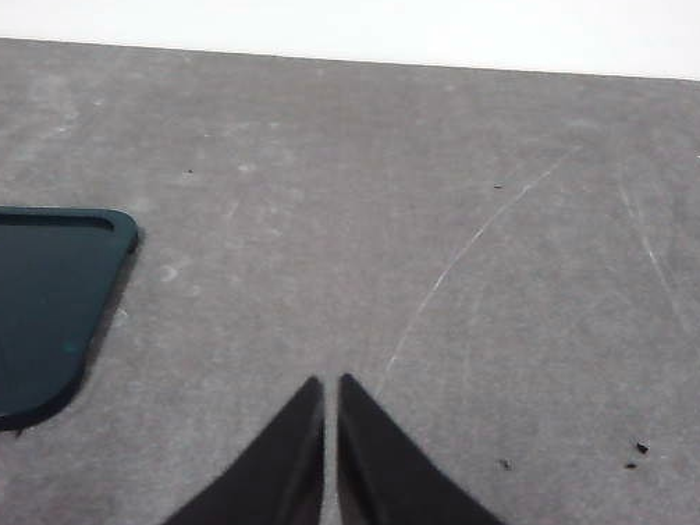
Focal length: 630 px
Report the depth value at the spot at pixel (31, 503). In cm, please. 22.4 cm, roughly.
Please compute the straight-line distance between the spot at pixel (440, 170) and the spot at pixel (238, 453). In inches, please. Roughly 11.6 in in a straight line.
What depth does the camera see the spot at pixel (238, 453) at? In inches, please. It's 9.8 in away.
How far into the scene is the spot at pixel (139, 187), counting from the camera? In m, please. 0.418 m or so.
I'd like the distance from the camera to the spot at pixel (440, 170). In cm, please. About 47.8 cm.
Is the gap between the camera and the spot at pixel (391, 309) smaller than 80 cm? Yes.
